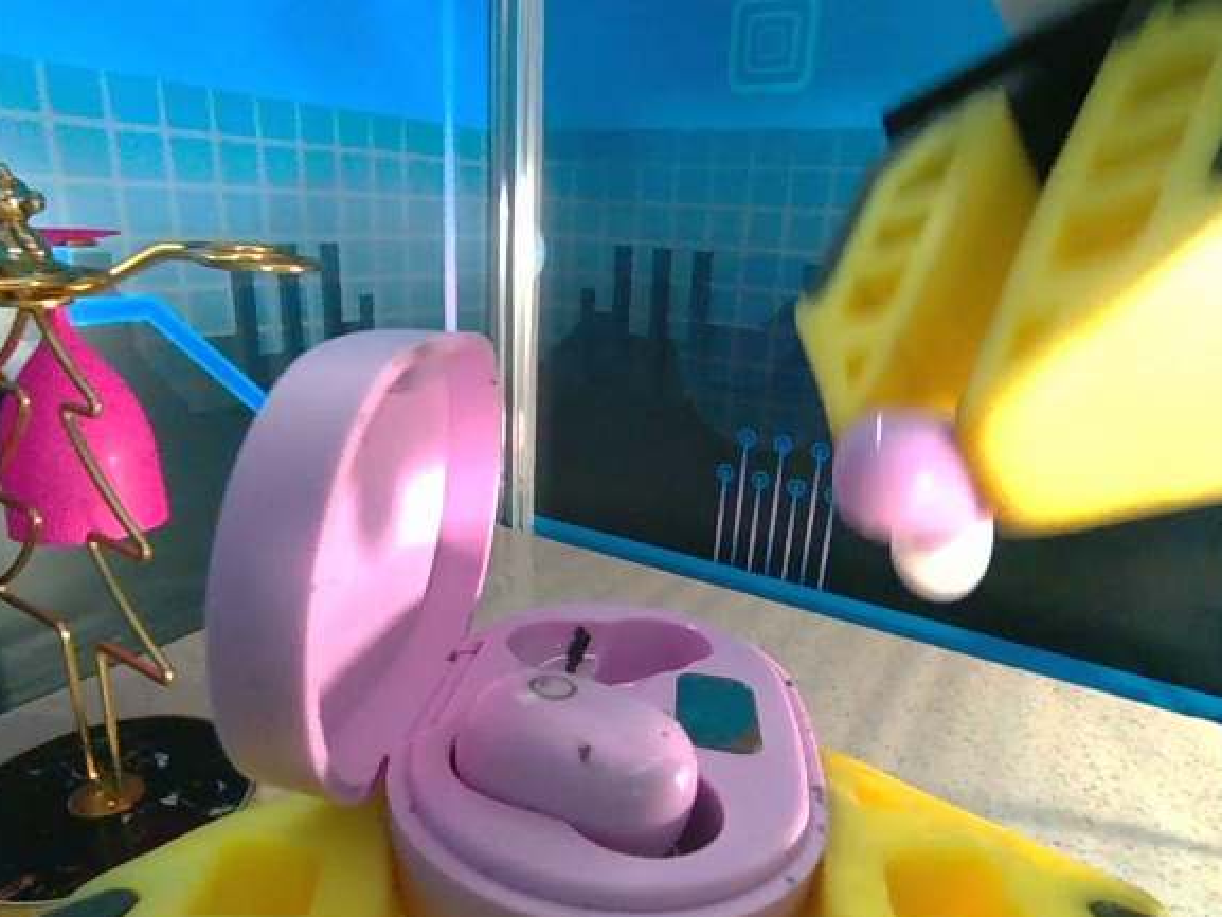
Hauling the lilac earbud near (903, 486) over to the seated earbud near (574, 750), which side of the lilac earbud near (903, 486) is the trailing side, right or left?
right
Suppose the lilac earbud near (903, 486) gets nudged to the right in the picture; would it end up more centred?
no
